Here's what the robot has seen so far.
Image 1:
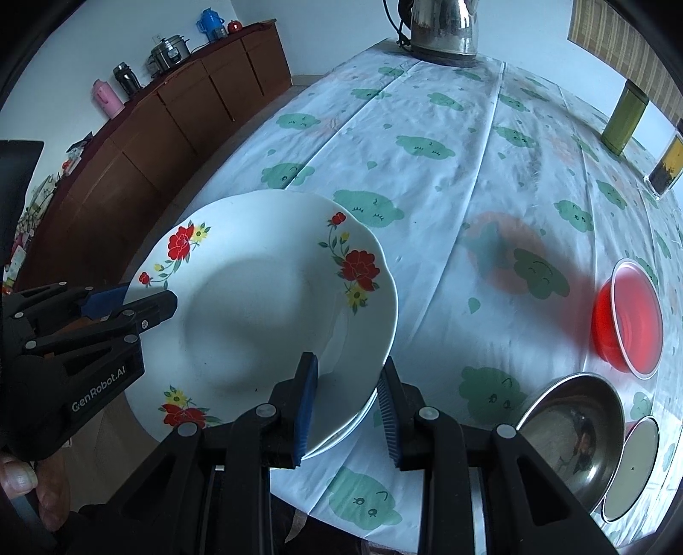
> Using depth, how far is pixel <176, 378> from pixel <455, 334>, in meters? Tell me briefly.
Looks like 0.204 m.
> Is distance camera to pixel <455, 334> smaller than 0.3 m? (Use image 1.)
Yes.
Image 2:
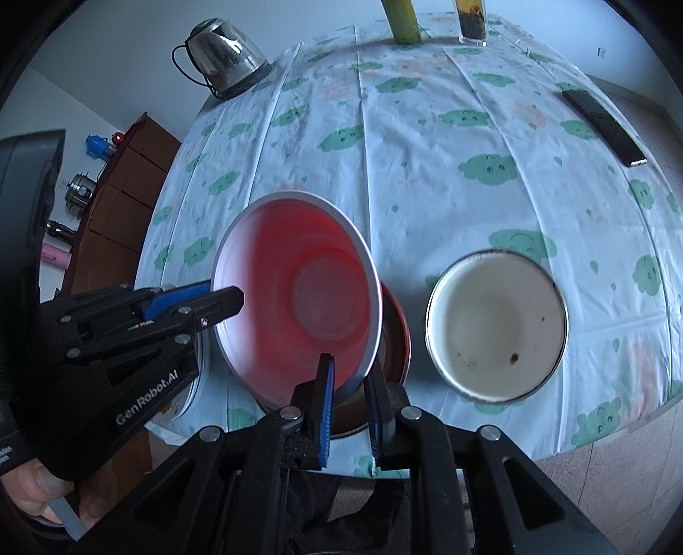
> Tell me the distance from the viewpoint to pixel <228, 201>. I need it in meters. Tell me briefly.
Depth: 0.348 m.
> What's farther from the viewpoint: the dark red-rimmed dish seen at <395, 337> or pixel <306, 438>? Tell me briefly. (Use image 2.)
Probably the dark red-rimmed dish seen at <395, 337>.
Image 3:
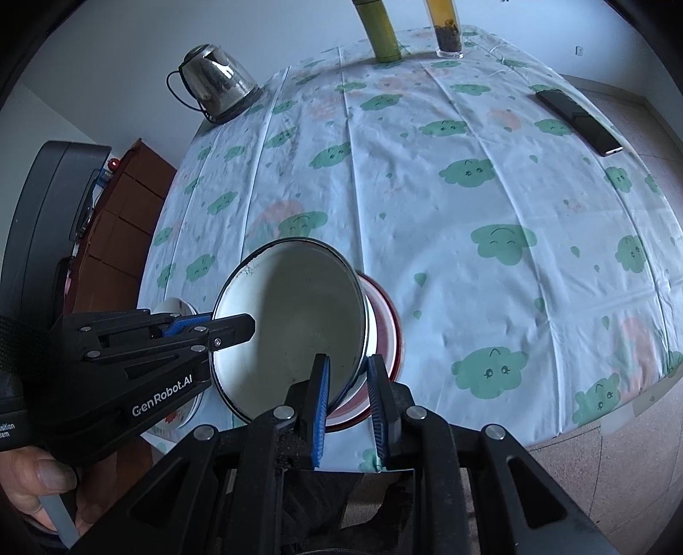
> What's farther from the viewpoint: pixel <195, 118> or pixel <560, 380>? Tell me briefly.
Pixel <195, 118>, by depth.
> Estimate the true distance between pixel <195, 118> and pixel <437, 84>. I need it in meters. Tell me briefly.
Looks like 2.236 m.
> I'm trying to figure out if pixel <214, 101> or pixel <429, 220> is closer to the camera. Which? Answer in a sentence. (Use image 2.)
The nearer one is pixel <429, 220>.
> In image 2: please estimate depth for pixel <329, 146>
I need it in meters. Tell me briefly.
Depth: 0.307 m.
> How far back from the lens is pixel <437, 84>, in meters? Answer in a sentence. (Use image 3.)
I'd say 0.325 m.
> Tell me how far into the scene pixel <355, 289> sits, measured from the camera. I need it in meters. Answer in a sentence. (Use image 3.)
It's about 0.131 m away.
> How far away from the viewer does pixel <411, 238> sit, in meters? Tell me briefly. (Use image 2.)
Estimated at 0.237 m.
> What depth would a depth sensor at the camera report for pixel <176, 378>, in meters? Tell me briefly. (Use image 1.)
Depth: 0.138 m.
